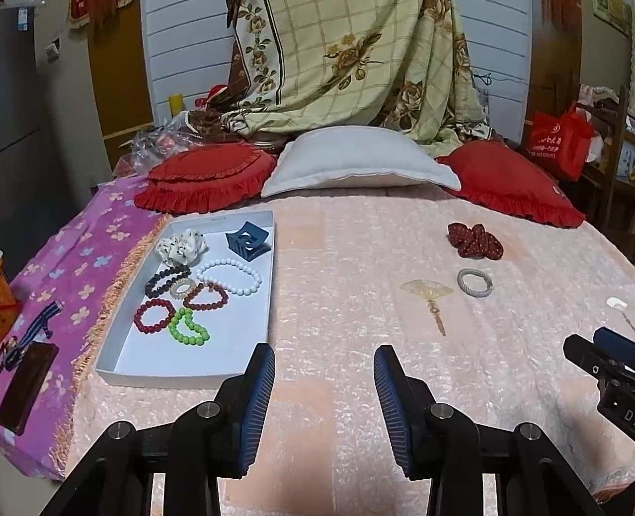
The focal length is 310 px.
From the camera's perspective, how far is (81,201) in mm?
1446

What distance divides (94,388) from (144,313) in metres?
0.135

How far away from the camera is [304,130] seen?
968 mm

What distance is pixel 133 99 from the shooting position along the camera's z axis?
1.126 m

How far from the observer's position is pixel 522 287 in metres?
0.398

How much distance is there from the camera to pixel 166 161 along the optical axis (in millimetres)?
706

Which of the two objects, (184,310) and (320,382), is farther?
(184,310)

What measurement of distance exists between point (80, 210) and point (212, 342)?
1.804m

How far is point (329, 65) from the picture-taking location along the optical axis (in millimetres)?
967

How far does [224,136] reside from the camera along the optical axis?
38.28 inches

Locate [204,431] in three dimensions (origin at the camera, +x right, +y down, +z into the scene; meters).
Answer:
(-0.030, 0.045, 0.067)

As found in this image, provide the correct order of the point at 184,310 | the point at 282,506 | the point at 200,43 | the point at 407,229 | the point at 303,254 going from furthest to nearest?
the point at 200,43 → the point at 407,229 → the point at 303,254 → the point at 184,310 → the point at 282,506

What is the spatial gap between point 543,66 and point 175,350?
1738 mm

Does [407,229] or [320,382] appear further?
[407,229]

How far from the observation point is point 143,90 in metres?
1.108

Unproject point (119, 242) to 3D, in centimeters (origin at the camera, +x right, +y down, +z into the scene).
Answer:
(-43.1, -4.2, 56.6)

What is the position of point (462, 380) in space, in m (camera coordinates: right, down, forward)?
(0.157, 0.129, 0.284)

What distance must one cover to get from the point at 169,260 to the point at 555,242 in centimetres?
74.2

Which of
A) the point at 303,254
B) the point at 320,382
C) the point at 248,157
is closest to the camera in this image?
the point at 320,382

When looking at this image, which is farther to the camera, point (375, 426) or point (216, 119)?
point (216, 119)

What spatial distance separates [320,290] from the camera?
41.2 centimetres

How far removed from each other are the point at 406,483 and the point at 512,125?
1.555 m

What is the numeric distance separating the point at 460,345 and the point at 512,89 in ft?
4.538
